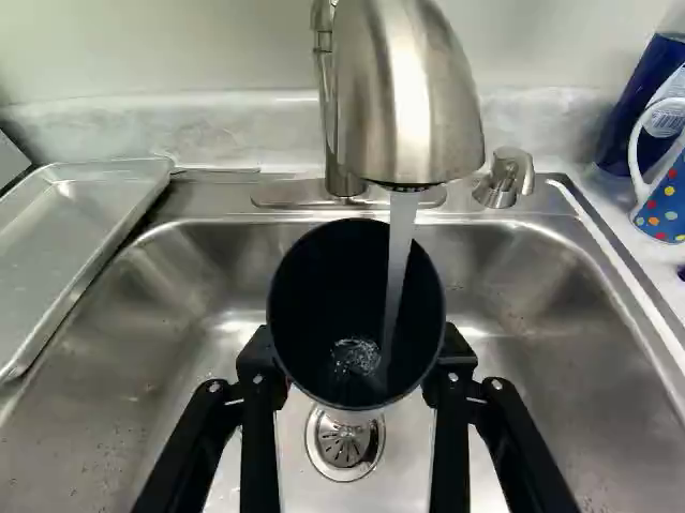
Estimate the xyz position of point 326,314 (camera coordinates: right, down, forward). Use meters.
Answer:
(-0.011, 0.041, 0.180)

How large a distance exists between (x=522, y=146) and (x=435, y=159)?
37.8 cm

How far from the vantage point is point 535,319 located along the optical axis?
1.088 feet

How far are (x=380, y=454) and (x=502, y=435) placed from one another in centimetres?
30.5

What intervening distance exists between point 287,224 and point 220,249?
110 mm

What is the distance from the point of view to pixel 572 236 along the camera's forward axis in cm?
27.2

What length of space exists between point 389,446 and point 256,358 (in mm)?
320

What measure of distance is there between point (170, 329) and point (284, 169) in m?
0.289

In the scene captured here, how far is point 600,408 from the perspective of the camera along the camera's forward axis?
0.223m

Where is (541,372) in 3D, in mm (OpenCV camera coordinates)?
(263, 153, 318)

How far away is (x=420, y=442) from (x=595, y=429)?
0.646ft

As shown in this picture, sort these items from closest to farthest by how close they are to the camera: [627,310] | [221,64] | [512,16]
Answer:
1. [627,310]
2. [512,16]
3. [221,64]

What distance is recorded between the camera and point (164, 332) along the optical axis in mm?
364

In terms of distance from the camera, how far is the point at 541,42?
29.1 centimetres

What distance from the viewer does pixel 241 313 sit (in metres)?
0.438

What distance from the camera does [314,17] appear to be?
21.4 centimetres

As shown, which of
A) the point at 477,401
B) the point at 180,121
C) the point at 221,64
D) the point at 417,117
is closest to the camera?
the point at 417,117

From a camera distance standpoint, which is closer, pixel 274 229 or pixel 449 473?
pixel 449 473

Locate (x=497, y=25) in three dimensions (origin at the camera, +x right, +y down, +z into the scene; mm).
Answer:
(176, -263, 284)

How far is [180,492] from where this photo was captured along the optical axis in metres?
0.080

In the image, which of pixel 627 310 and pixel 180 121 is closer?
pixel 627 310

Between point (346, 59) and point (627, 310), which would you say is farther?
point (627, 310)

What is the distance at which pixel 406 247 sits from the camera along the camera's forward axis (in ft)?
0.384
